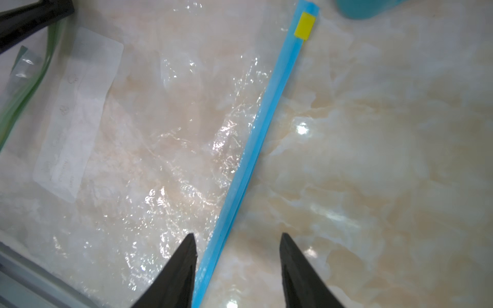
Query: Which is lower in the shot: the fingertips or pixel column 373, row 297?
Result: Pixel column 373, row 297.
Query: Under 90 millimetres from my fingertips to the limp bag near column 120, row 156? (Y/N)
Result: N.
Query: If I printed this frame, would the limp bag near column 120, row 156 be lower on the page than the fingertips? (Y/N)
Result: N.
